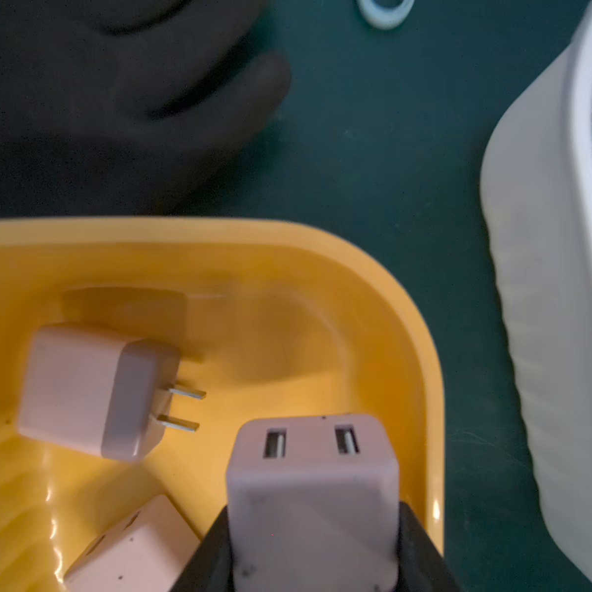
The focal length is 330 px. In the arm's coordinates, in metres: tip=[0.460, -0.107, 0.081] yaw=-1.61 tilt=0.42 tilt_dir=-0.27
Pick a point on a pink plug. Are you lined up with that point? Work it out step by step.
Pink plug: pixel (311, 492)
Where the gripper would land: (315, 504)
Gap right in the picture ≈ -0.004 m
Gap up in the picture ≈ 0.017 m
Picture right, in the arm's axes = (cos(yaw), sin(yaw)) = (cos(-1.61), sin(-1.61)) = (-0.039, -0.999)
Picture up, in the arm's axes = (-sin(yaw), cos(yaw)) = (0.999, -0.039)
Move = gap right × picture right + gap up × picture up = -0.004 × (-0.039, -0.999) + 0.017 × (0.999, -0.039) = (0.017, 0.003) m
Target = tip + move = (0.460, -0.107) + (0.017, 0.003) = (0.477, -0.104) m
Length of the move = √(0.017² + 0.003²) = 0.017 m
Lined up (within 0.02 m)? 0.017 < 0.02, so yes
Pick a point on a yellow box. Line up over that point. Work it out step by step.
Yellow box: pixel (154, 230)
Where the gripper would land: (315, 504)
Gap right in the picture ≈ -0.042 m
Gap up in the picture ≈ 0.071 m
Picture right, in the arm's axes = (cos(yaw), sin(yaw)) = (cos(-1.61), sin(-1.61)) = (-0.039, -0.999)
Picture up, in the arm's axes = (-sin(yaw), cos(yaw)) = (0.999, -0.039)
Move = gap right × picture right + gap up × picture up = -0.042 × (-0.039, -0.999) + 0.071 × (0.999, -0.039) = (0.073, 0.039) m
Target = tip + move = (0.460, -0.107) + (0.073, 0.039) = (0.533, -0.068) m
Length of the move = √(0.073² + 0.039²) = 0.083 m
Lined up to begin with (within 0.02 m)? 0.083 ≥ 0.02, so no
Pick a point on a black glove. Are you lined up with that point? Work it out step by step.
Black glove: pixel (52, 102)
Where the gripper would land: (315, 504)
Gap right in the picture ≈ -0.084 m
Gap up in the picture ≈ 0.116 m
Picture right, in the arm's axes = (cos(yaw), sin(yaw)) = (cos(-1.61), sin(-1.61)) = (-0.039, -0.999)
Picture up, in the arm's axes = (-sin(yaw), cos(yaw)) = (0.999, -0.039)
Move = gap right × picture right + gap up × picture up = -0.084 × (-0.039, -0.999) + 0.116 × (0.999, -0.039) = (0.119, 0.079) m
Target = tip + move = (0.460, -0.107) + (0.119, 0.079) = (0.579, -0.028) m
Length of the move = √(0.119² + 0.079²) = 0.143 m
Lined up (within 0.02 m)? 0.143 ≥ 0.02, so no
